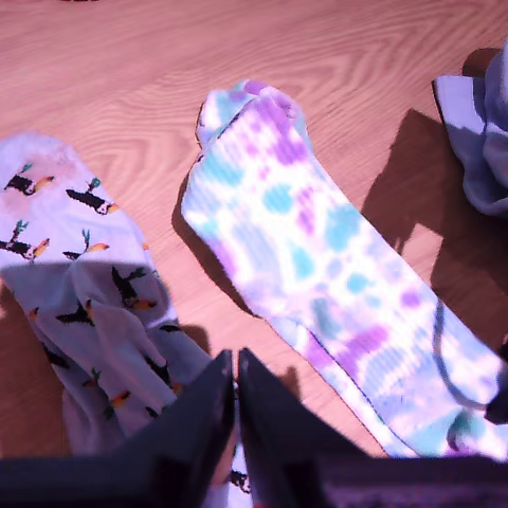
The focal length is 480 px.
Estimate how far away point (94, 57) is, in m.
0.348
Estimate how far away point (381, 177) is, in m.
0.351
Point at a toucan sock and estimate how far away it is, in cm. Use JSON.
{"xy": [74, 285], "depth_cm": 24.4}
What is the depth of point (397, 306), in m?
0.274
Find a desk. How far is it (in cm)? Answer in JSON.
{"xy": [118, 75], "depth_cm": 34.6}
